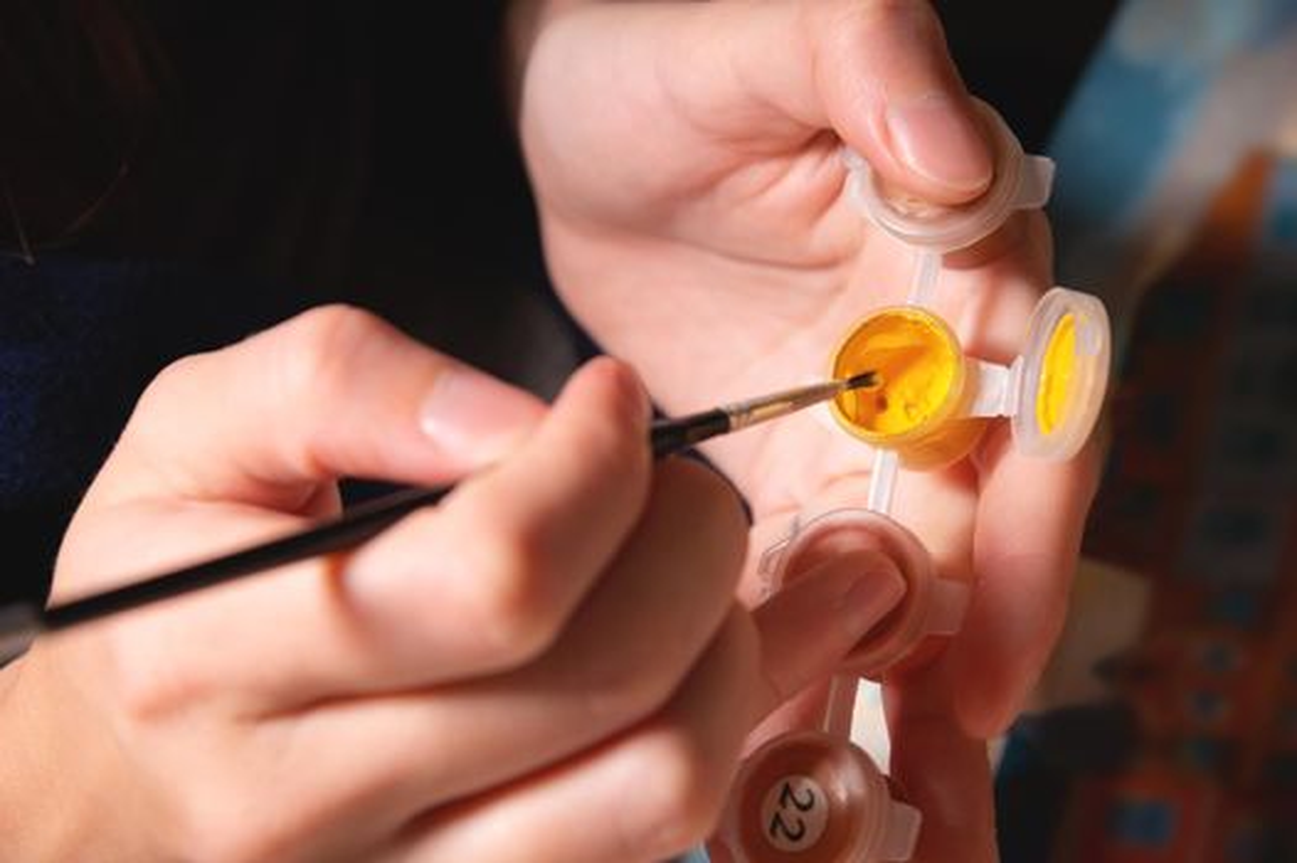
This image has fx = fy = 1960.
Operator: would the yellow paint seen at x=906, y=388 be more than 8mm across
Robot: yes
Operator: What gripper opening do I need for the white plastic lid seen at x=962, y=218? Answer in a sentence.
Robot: Measured across, the white plastic lid seen at x=962, y=218 comes to 26mm.
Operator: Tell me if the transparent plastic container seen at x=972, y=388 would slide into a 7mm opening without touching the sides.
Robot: no
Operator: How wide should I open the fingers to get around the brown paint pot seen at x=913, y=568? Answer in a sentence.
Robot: The true width of the brown paint pot seen at x=913, y=568 is 25mm.
